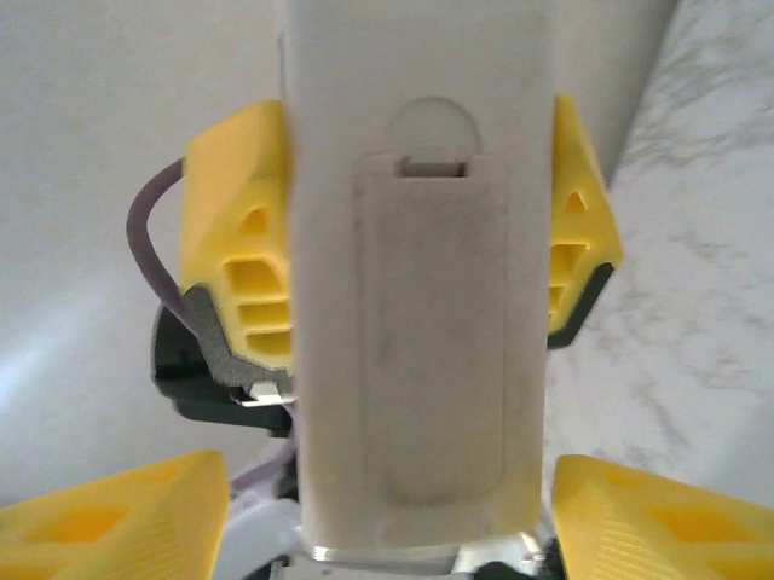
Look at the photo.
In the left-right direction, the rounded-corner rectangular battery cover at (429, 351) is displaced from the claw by 0.7 centimetres to the right.
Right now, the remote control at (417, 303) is 3.7 centimetres from the gripper tips.
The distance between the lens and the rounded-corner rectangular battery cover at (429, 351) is 8.2 centimetres.
